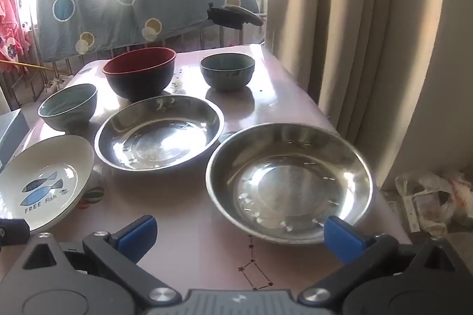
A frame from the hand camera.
- If the wrist turned the camera toward the red-rimmed dark bowl at pixel (137,75), would it be turning left or right?
- Left
- When the red-rimmed dark bowl at pixel (137,75) is dragged toward the photo's centre, which side of it trails, right or left?
- Left
